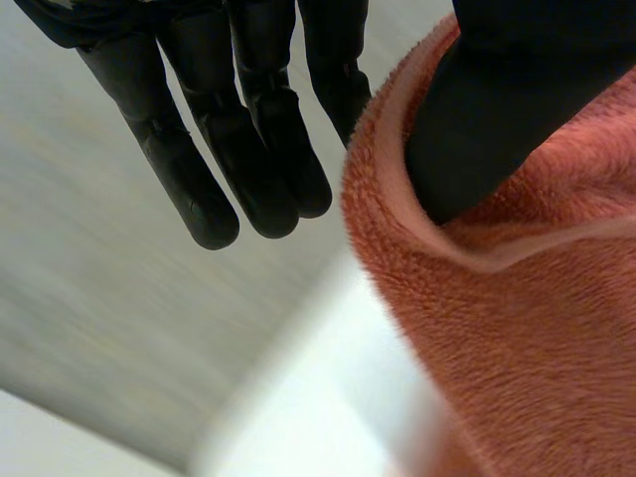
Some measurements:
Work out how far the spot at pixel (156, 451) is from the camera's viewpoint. 55.6 centimetres
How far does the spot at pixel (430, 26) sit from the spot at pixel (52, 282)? 66.3 centimetres
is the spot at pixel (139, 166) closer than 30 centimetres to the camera nope
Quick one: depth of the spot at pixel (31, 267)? 48.0 centimetres
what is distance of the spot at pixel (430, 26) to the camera 61.8 centimetres
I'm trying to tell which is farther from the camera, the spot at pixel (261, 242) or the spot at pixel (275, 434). the spot at pixel (261, 242)
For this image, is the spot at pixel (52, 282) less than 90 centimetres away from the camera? yep
